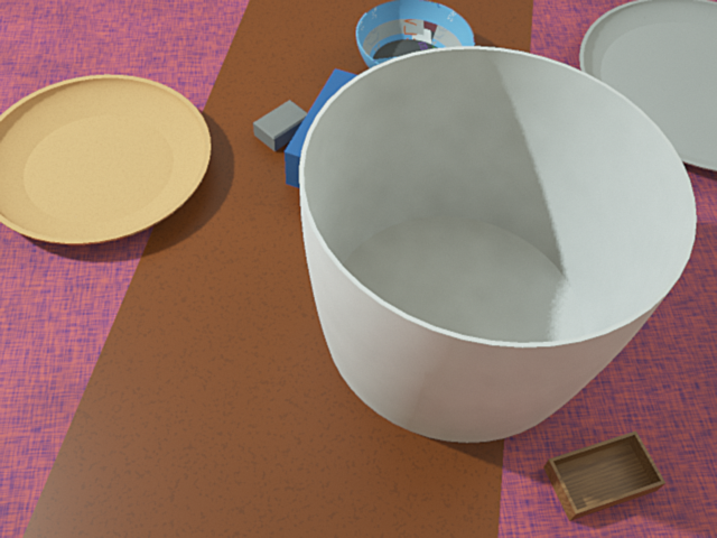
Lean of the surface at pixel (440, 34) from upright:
30°
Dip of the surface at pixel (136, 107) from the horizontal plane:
21°
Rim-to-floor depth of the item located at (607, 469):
0.5 inches
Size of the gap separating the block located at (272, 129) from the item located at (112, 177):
1.6 inches
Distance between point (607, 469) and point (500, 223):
8.3 inches
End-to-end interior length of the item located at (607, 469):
2.4 inches
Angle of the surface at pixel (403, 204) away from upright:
9°
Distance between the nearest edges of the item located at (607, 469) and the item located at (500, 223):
1.0 inches
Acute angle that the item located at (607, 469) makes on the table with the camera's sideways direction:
19°
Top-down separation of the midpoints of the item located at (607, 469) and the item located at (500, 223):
5.9 inches
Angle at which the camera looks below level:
55°
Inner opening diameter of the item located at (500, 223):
8.8 inches
